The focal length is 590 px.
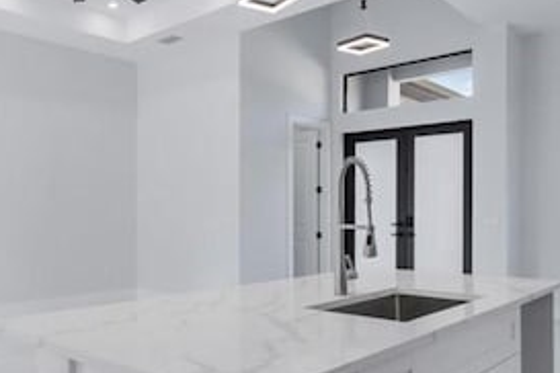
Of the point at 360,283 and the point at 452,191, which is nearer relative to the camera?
the point at 360,283

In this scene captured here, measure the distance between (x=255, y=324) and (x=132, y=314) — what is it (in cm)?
40

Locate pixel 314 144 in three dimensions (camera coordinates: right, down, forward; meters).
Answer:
(0.42, -0.55, 7.94)

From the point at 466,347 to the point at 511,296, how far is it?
0.51 meters

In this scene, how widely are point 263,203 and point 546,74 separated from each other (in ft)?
11.3

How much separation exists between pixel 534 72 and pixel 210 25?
3.65 meters

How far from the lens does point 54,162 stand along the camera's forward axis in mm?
6752

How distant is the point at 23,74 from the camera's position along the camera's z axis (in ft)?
21.2

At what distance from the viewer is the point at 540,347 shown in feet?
9.82

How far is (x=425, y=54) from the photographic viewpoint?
7.23 m

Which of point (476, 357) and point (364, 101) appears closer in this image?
point (476, 357)

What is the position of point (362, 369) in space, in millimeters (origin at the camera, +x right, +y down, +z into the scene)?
(184, 430, 1374)

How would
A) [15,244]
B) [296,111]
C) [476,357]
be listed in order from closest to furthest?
[476,357], [15,244], [296,111]

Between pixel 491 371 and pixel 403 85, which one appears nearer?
pixel 491 371

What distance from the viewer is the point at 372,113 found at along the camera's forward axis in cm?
762

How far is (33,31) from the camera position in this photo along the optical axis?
639 centimetres

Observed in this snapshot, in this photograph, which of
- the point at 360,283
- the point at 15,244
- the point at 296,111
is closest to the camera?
the point at 360,283

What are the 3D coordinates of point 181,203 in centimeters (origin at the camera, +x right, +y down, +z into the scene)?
(-126, 23, 726)

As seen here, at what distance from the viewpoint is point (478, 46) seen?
267 inches

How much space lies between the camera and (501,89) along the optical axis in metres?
6.58

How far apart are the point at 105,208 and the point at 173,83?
1817mm

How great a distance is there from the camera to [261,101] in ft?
23.0

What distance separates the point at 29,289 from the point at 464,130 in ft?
17.5
